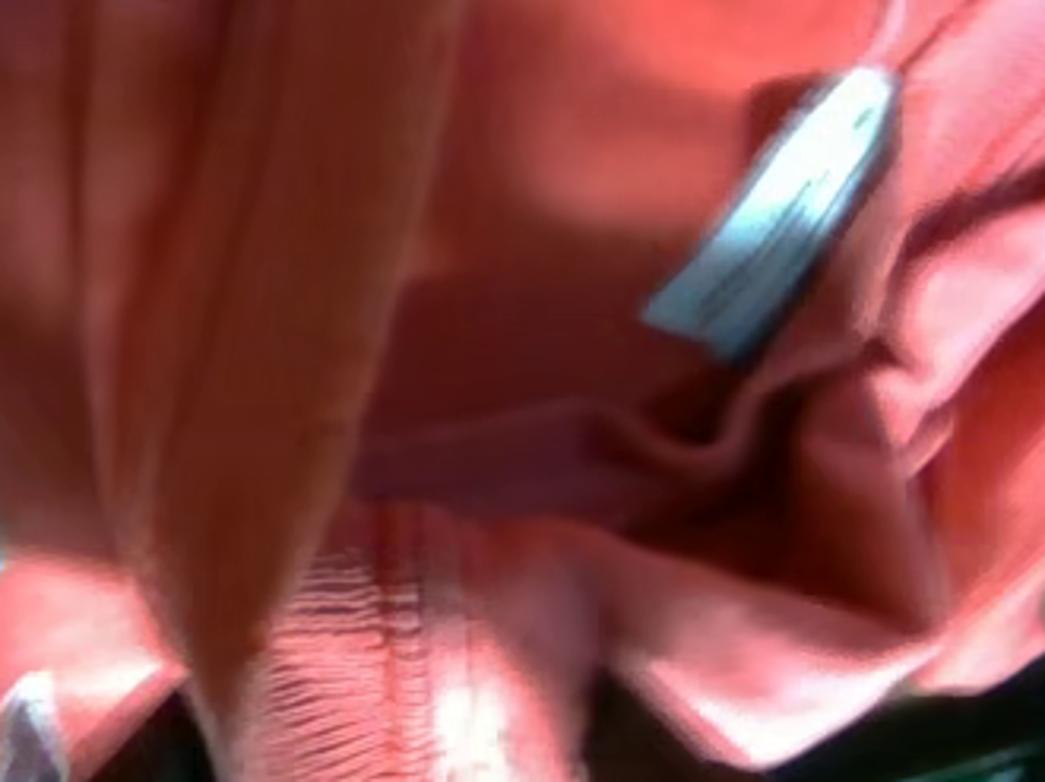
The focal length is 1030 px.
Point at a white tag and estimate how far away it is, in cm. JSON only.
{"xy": [723, 302], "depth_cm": 10.6}
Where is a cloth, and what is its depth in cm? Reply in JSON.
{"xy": [61, 169], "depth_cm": 7.6}
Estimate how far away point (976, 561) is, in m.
0.120
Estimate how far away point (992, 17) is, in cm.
8.8
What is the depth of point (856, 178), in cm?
9.8
